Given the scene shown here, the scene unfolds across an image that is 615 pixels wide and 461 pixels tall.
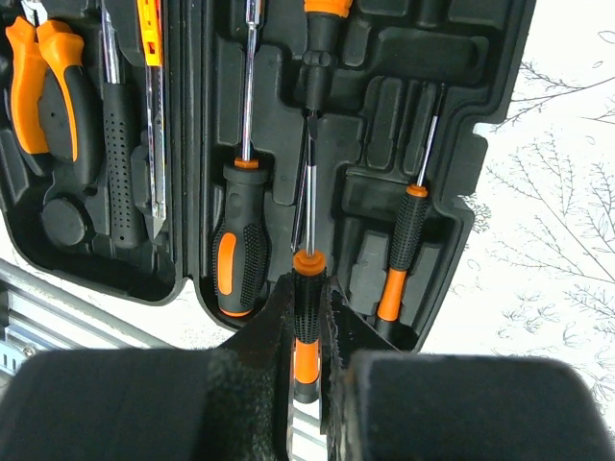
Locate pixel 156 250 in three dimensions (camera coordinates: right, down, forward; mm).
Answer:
(-110, 11, 266)

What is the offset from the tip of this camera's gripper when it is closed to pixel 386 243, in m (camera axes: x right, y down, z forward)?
(0.041, -0.014, 0.050)

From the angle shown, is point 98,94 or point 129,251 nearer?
point 98,94

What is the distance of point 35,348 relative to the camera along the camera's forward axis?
1.164 feet

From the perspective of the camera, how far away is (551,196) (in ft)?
0.63

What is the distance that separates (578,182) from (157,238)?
0.801 feet

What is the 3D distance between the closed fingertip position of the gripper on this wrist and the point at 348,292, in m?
0.07

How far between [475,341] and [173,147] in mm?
213

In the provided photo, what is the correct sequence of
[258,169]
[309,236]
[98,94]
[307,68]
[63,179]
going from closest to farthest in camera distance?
[309,236] → [307,68] → [258,169] → [98,94] → [63,179]

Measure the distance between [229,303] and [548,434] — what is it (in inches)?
8.40

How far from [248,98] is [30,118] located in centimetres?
15.0

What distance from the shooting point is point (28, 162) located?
9.53 inches

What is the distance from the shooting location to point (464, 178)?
0.557 feet

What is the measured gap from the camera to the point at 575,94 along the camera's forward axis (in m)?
0.17

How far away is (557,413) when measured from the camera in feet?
0.10

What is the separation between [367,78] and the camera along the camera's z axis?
0.18m

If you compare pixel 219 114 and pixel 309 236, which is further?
pixel 219 114

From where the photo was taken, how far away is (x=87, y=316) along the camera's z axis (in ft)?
1.06

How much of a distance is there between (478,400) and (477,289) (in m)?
0.21

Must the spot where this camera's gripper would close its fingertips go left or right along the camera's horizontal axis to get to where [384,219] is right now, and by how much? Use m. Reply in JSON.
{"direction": "right", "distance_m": 0.040}

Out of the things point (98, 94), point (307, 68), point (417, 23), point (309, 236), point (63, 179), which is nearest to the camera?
point (309, 236)

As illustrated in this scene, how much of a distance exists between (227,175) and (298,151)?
0.04 m

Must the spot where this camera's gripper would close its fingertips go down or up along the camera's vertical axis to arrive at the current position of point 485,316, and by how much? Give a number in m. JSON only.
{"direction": "down", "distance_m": 0.031}

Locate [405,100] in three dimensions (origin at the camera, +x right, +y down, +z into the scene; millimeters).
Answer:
(44, -62, 173)

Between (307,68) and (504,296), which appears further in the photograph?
(504,296)

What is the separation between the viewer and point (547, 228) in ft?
0.65

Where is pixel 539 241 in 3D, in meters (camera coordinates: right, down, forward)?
(0.124, 0.004, 0.203)
